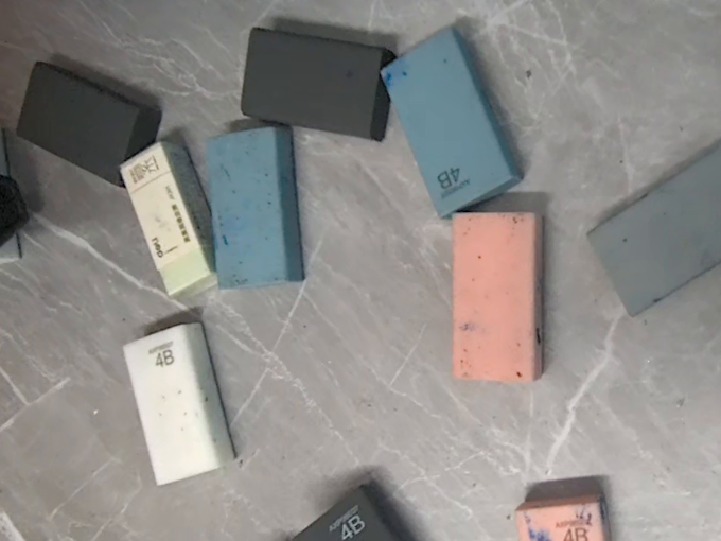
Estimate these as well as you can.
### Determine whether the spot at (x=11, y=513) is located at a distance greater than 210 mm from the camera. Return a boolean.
true

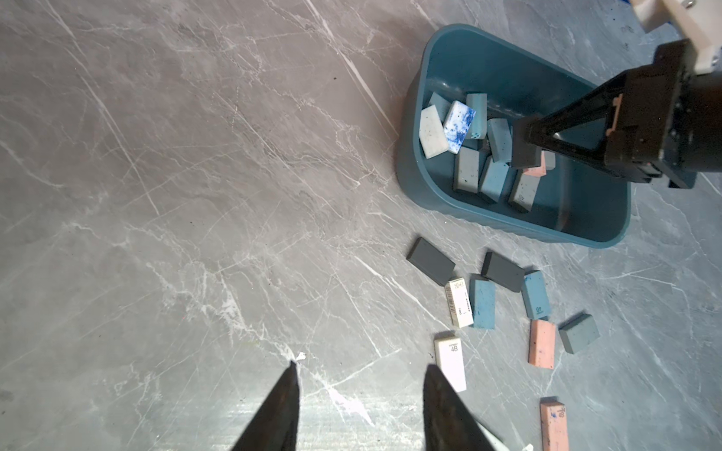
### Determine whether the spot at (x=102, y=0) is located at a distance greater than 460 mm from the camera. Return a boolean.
false

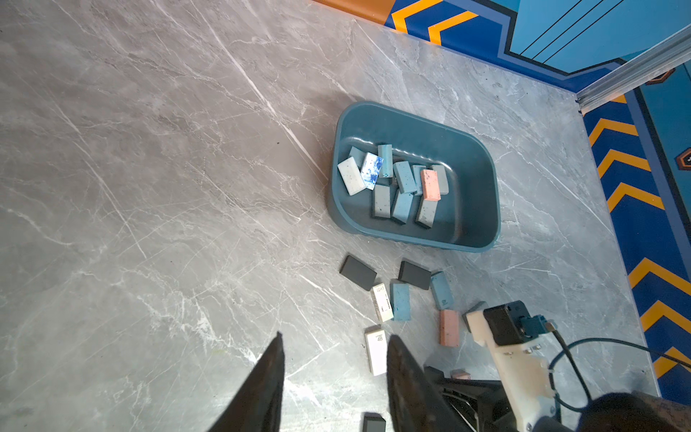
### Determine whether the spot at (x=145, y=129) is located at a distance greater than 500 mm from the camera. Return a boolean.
false

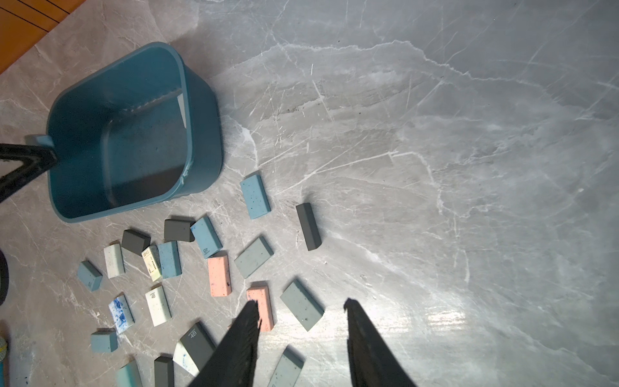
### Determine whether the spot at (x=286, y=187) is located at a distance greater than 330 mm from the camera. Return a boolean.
false

